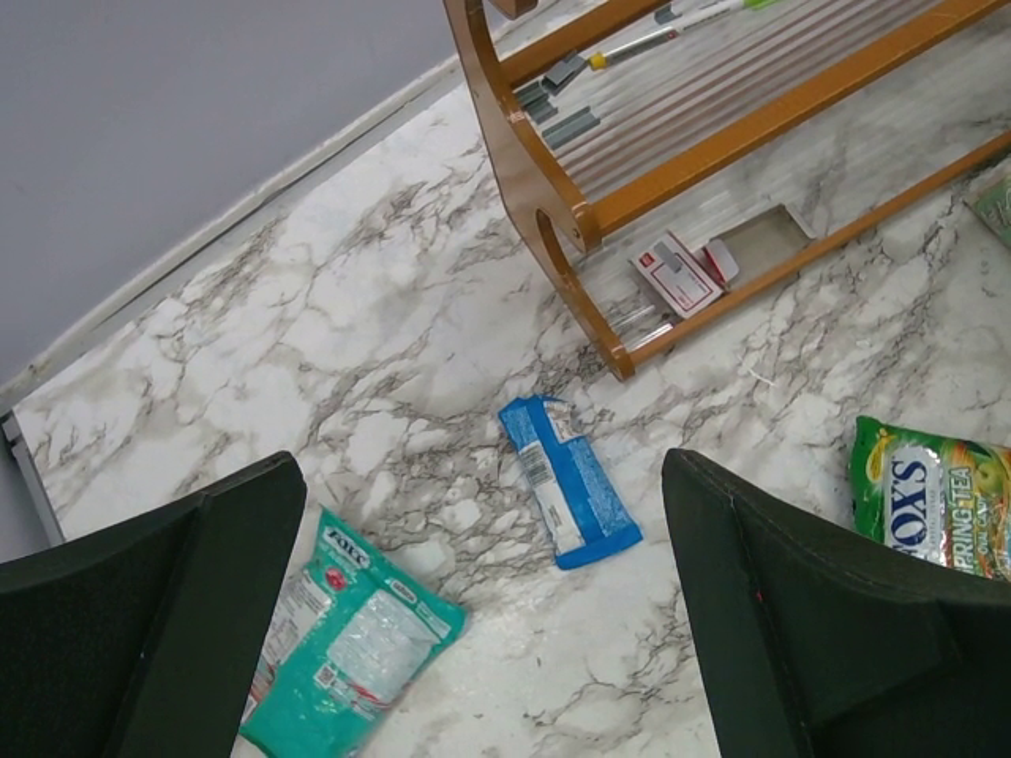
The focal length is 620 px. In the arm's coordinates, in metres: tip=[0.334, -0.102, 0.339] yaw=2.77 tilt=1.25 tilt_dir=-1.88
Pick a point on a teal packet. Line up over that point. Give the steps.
Teal packet: at (356, 630)
Where the gripper would land: (573, 570)
Error right in the image ~ -0.149 m
Error up in the image ~ -0.040 m
Image right, in the arm's axes = (cos(yaw), sin(yaw)) = (cos(2.77), sin(2.77)) = (-0.932, 0.363)
Image up, in the arm's axes = (-sin(yaw), cos(yaw)) = (-0.363, -0.932)
Move = error right * image right + error up * image up = -0.149 * (-0.932, 0.363) + (-0.040) * (-0.363, -0.932) = (0.153, -0.017) m
Goal = tip + move = (0.334, -0.102) + (0.153, -0.017) = (0.487, -0.119) m
Distance to move = sqrt(0.153**2 + (-0.017)**2) = 0.154 m
Lined up to begin with (within 0.02 m)? 0.154 >= 0.02, so no
